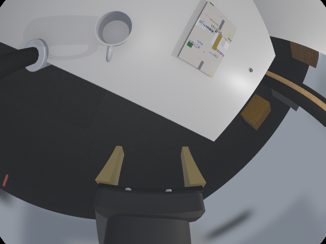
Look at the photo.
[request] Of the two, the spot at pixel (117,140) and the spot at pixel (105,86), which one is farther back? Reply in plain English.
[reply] Ranking the spot at pixel (117,140) and the spot at pixel (105,86) by depth, the farther comes out as the spot at pixel (117,140).
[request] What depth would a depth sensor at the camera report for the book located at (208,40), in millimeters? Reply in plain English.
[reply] From the lens, the book located at (208,40) is about 298 mm away.
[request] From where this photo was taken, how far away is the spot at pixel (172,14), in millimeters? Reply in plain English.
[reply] The spot at pixel (172,14) appears at a camera distance of 240 mm.
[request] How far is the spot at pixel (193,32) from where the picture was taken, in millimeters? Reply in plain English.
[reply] The z-distance from the camera to the spot at pixel (193,32) is 275 mm.
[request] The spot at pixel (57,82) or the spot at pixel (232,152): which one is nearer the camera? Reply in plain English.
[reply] Of the spot at pixel (57,82) and the spot at pixel (232,152), the camera is closer to the spot at pixel (57,82).
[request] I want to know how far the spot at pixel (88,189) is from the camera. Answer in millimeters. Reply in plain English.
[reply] The image puts the spot at pixel (88,189) at a depth of 1572 mm.
